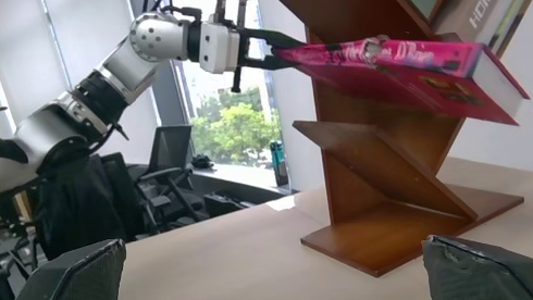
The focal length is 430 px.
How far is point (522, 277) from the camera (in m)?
0.070
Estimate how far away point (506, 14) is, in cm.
48.1
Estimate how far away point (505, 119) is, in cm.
38.3
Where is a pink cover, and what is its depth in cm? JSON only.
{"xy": [420, 75], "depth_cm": 37.7}
